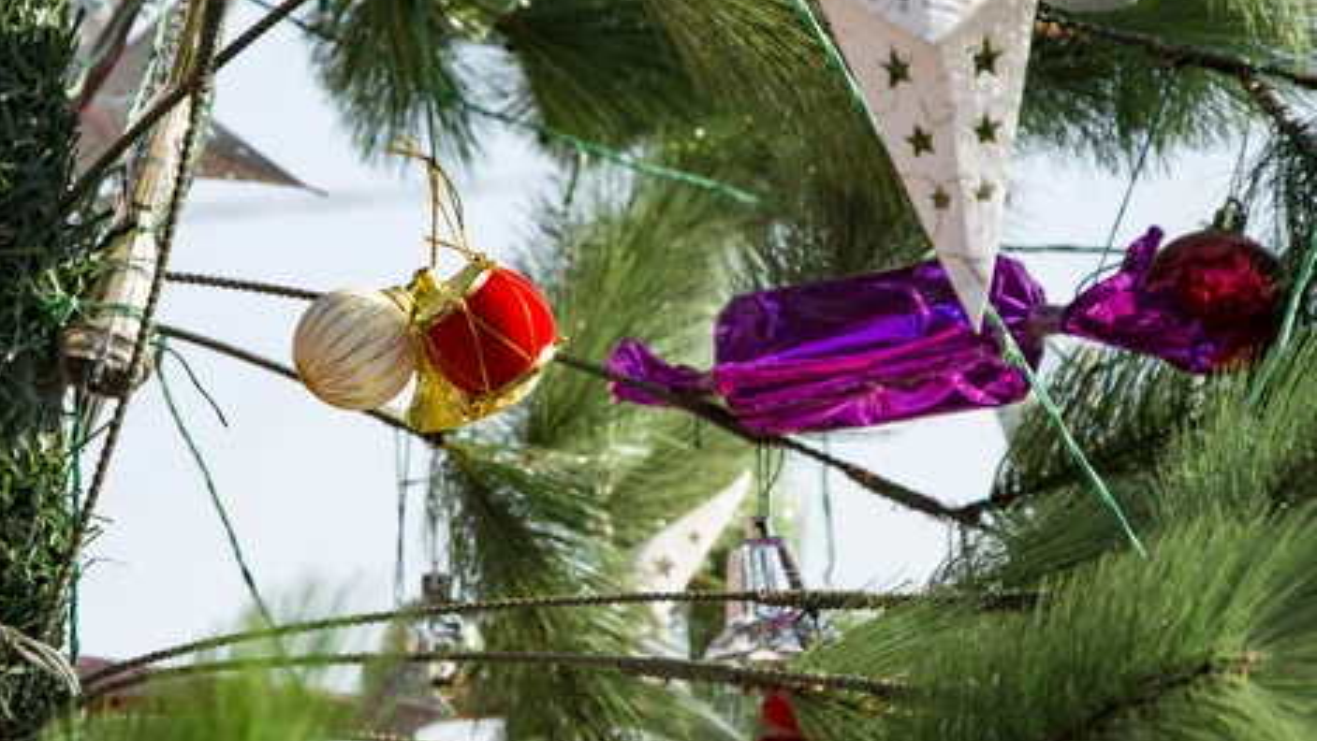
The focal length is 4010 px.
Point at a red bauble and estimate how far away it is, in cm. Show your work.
Pixel: (1222, 287)
Edges: (1169, 245), (1276, 329)
Span in pixels = sqrt((1276 - 1169)^2 + (329 - 245)^2) = 136 px
Real span: about 5.8 cm
Depth = focal length * real span / span in pixels = 4010 * 5.8 / 136 = 171.0 cm
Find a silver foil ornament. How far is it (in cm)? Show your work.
Pixel: (762, 618)
Edges: (762, 520), (765, 663)
Span in pixels = sqrt((765 - 762)^2 + (663 - 520)^2) = 143 px
Real span: about 6.4 cm
Depth = focal length * real span / span in pixels = 4010 * 6.4 / 143 = 179.5 cm
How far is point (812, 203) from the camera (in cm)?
194.5
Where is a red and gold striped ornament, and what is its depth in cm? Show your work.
Pixel: (478, 343)
Edges: (439, 430), (512, 270)
Span in pixels = sqrt((512 - 439)^2 + (430 - 270)^2) = 176 px
Real span: about 7.2 cm
Depth = focal length * real span / span in pixels = 4010 * 7.2 / 176 = 164.0 cm
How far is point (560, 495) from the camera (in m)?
2.014
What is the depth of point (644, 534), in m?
2.072
